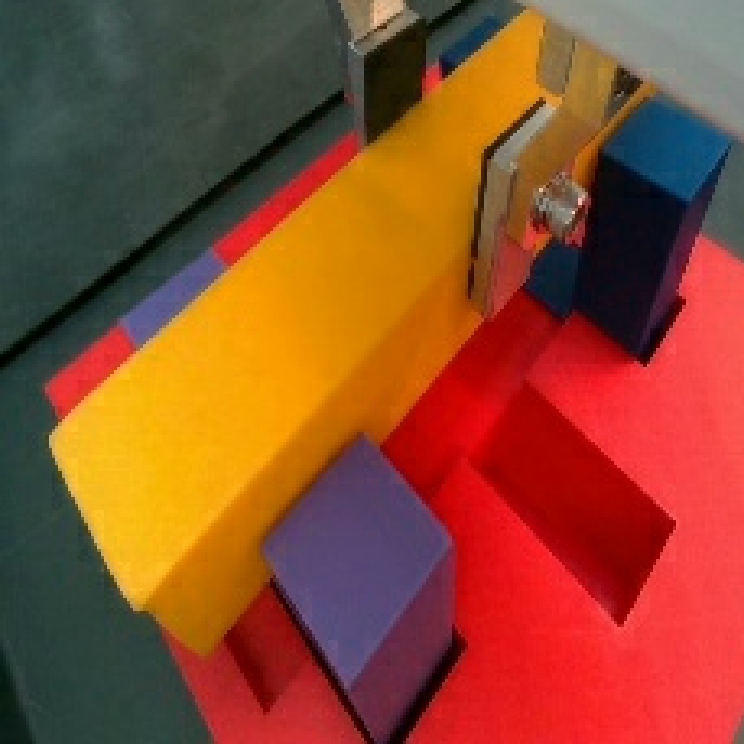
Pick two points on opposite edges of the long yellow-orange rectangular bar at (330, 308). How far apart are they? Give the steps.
Physical size ≈ 5.3 cm
Edge pixels: (255, 246), (428, 389)
Size in pixels = sqrt((428 - 255)^2 + (389 - 246)^2) = 224 px
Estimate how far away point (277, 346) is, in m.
0.107
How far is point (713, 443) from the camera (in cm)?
17.5
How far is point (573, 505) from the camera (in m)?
0.201
